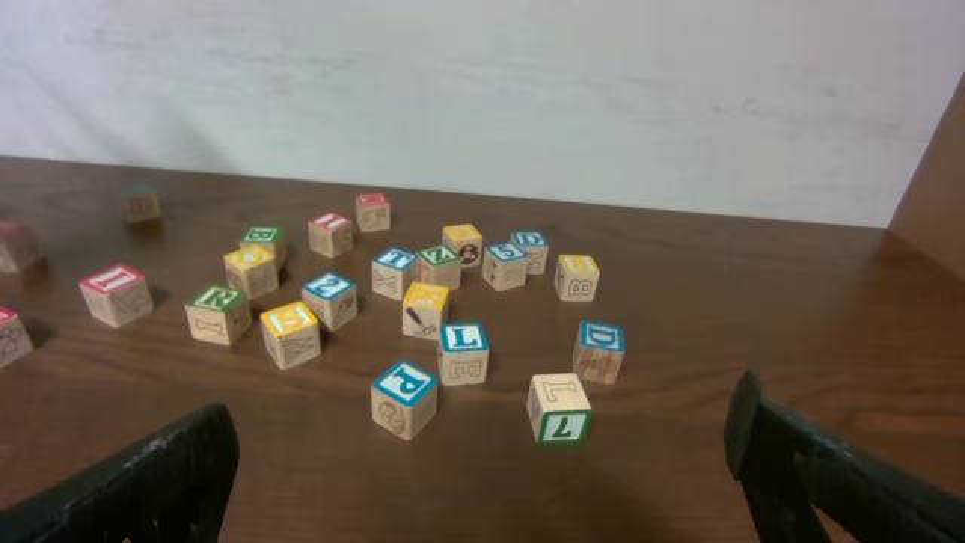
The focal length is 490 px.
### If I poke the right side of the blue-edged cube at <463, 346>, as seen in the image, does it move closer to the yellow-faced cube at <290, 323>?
yes

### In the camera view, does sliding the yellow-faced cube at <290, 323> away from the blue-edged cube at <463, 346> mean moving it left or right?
left

